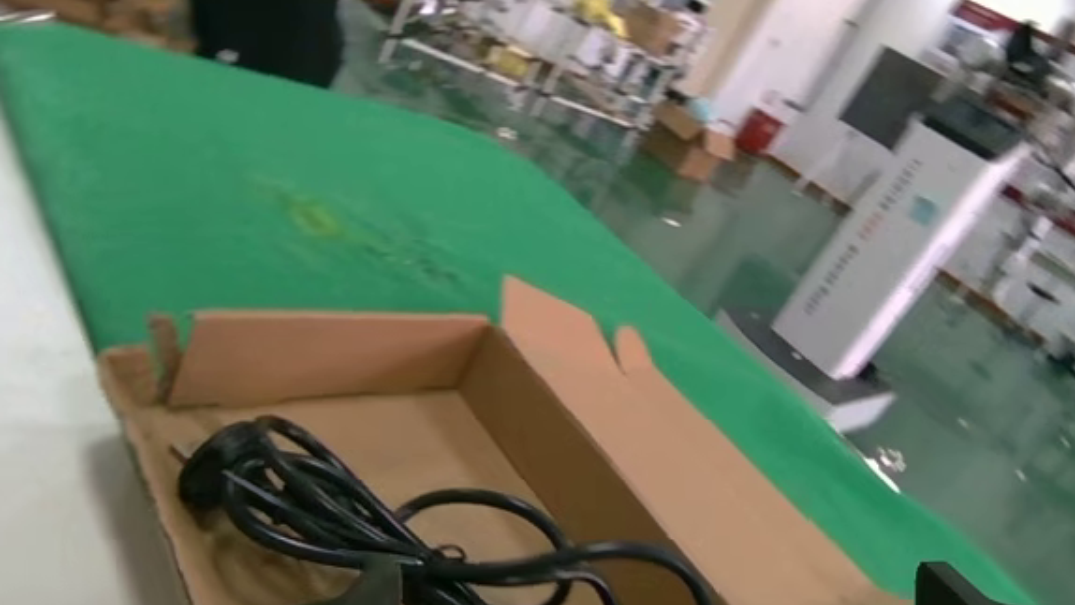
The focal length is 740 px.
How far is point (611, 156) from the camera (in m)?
4.873
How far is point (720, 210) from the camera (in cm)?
508.6
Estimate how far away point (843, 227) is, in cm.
240.9
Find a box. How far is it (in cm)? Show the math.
Position in the image: (680, 139)
Edges: (655, 124), (718, 165)
Size in the image = sqrt((718 - 655)^2 + (165 - 124)^2) = 75 px
Real size: about 57.7 cm
Depth = focal length * real size / size in the image = 740 * 57.7 / 75 = 569.3 cm
